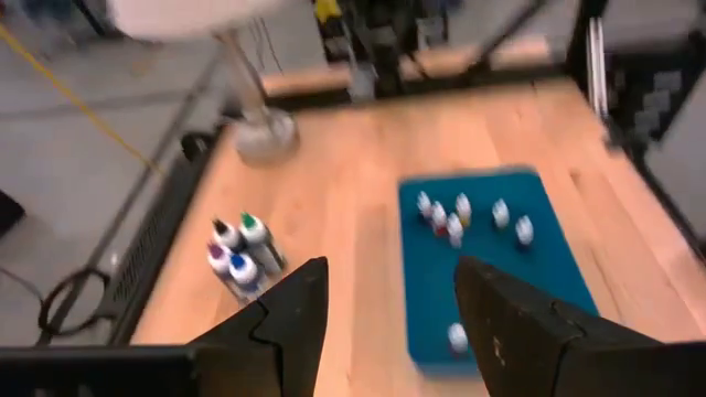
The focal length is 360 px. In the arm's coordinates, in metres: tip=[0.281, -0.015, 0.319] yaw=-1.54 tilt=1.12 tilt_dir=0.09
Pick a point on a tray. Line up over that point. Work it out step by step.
Tray: at (481, 245)
Spot straight below the gripper: below the image
Error right in the image ~ 0.116 m
Error up in the image ~ 0.229 m
Image right, in the arm's axes = (cos(yaw), sin(yaw)) = (cos(-1.54), sin(-1.54)) = (0.031, -1.000)
Image up, in the arm's axes = (-sin(yaw), cos(yaw)) = (1.000, 0.031)
Move = error right * image right + error up * image up = 0.116 * (0.031, -1.000) + 0.229 * (1.000, 0.031) = (0.233, -0.109) m
Target = tip + move = (0.281, -0.015) + (0.233, -0.109) = (0.514, -0.124) m
Length of the move = sqrt(0.233**2 + (-0.109)**2) = 0.257 m
Already lined up (within 0.02 m)? 0.257 >= 0.02, so no
